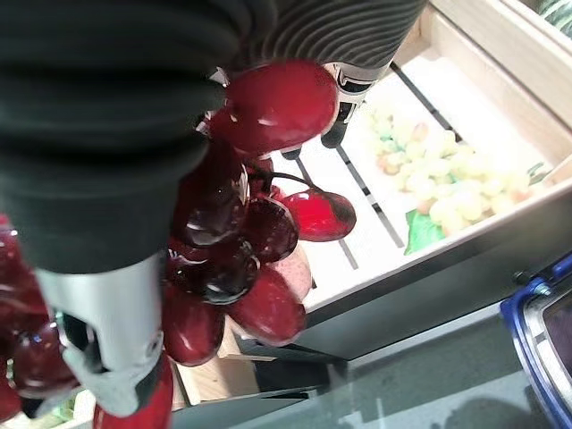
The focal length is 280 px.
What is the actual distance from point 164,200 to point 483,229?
1.072 ft

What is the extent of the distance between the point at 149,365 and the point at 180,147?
63 millimetres

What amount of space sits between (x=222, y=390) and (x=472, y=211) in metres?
0.393

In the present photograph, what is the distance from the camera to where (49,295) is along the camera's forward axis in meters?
0.068

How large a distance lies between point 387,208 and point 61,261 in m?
0.443

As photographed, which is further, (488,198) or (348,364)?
(348,364)

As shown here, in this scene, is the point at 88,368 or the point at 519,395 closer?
the point at 88,368

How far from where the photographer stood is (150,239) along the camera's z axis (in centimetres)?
6.7

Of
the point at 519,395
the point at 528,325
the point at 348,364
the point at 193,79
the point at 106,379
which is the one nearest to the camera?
the point at 193,79

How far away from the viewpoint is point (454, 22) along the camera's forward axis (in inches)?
15.58

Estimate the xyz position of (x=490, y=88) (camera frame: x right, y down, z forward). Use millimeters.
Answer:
(308, -202, 405)

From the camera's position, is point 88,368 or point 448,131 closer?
point 88,368

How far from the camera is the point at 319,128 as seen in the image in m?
0.085

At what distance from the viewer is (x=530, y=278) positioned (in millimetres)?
300

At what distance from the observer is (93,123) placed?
4.9 cm

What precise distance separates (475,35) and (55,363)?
53.0 cm

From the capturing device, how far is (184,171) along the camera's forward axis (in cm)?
6.2

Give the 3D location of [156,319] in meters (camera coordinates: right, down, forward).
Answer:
(-0.033, 0.025, 0.081)

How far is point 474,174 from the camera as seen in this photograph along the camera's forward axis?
0.348 m

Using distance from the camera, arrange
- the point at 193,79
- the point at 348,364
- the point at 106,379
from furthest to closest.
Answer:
the point at 348,364 > the point at 106,379 > the point at 193,79

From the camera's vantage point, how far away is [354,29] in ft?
0.262

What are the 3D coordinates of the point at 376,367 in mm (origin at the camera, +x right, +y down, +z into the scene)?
(244, 327, 677)
